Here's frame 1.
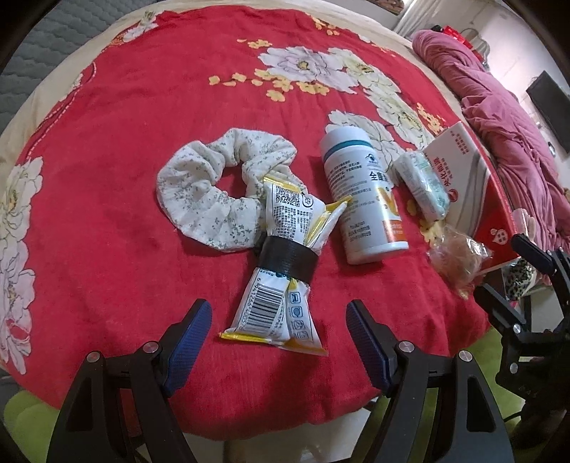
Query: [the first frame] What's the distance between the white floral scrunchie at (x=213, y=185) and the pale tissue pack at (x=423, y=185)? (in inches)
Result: 7.4 inches
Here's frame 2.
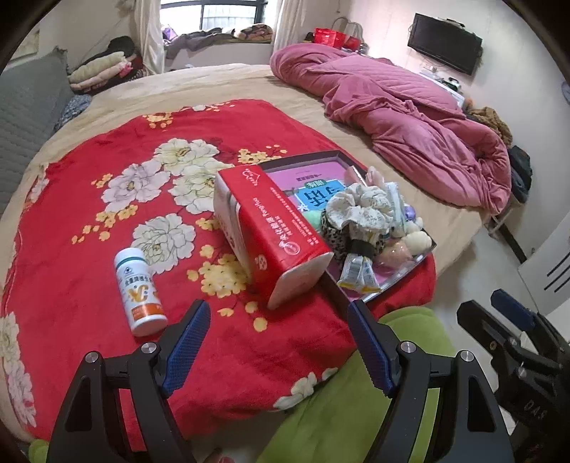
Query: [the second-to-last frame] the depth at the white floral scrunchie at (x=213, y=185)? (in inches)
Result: 5.4 inches
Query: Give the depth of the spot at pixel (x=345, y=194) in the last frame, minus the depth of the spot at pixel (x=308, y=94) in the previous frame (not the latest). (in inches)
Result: 2.6 inches
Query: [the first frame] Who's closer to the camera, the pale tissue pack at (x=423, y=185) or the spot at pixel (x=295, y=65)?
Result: the pale tissue pack at (x=423, y=185)
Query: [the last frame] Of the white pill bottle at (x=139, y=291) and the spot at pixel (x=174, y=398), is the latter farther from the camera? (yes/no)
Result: no
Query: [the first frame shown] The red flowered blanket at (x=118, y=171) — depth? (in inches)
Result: 5.2 inches
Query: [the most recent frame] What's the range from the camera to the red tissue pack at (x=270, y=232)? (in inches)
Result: 9.0 inches
